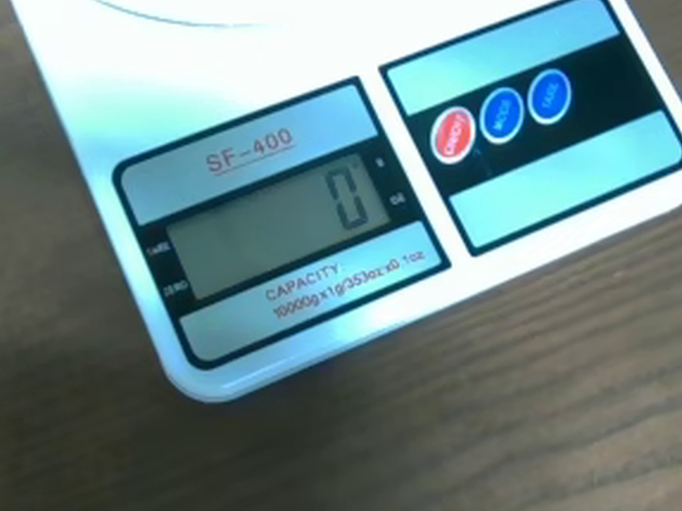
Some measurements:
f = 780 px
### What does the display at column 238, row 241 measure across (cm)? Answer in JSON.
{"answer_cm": 1.9}

